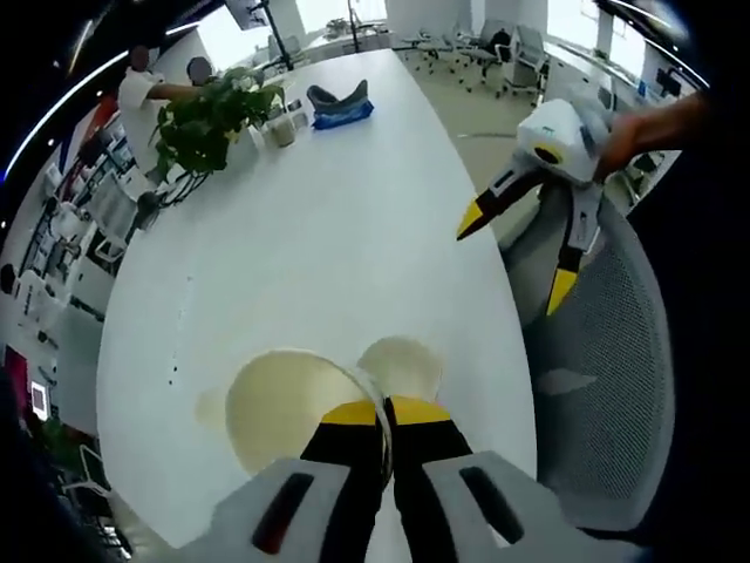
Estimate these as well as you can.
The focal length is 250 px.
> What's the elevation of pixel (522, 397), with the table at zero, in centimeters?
Around 0.0 cm.
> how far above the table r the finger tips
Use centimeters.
Around 18.6 cm.
